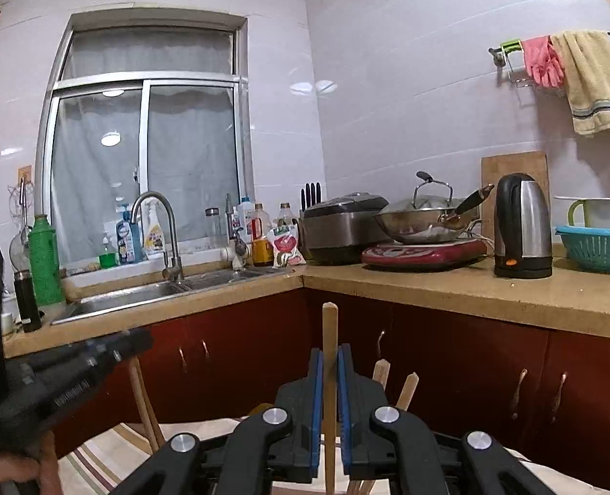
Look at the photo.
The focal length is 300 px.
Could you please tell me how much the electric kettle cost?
Sorry, the photo can't tell.
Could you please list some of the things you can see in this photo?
I can see a window, a sink with a tap, several bottles, a set of knives, a rice cooker, a lidded pan, a cutting board, a kettle, a basket, a towel, cupboards and a robot gripper.
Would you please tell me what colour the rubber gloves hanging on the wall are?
The gloves hanging on the wall are pink.
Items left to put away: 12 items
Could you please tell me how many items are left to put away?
12 items, according to the context.
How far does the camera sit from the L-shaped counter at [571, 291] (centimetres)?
37.2 cm
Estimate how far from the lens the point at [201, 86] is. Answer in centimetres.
148.0 cm
